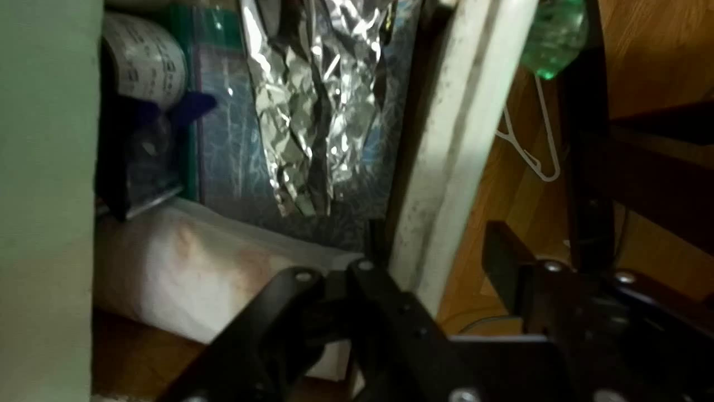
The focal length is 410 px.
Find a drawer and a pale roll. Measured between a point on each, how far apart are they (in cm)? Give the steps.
Drawer: at (448, 168), depth ~ 14.2 cm
Pale roll: at (206, 267), depth ~ 23.7 cm
Difference in the image plane ~ 12.9 cm
Depth difference = 23.7 - 14.2 = 9.5 cm
Total distance = sqrt(difference in the image plane**2 + depth difference**2) = sqrt(12.9**2 + 9.5**2) = 16.0 cm
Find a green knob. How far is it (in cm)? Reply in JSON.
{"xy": [558, 39], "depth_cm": 16.9}
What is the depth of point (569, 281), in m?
0.117
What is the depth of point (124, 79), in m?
0.191
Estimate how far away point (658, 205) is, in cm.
51.6
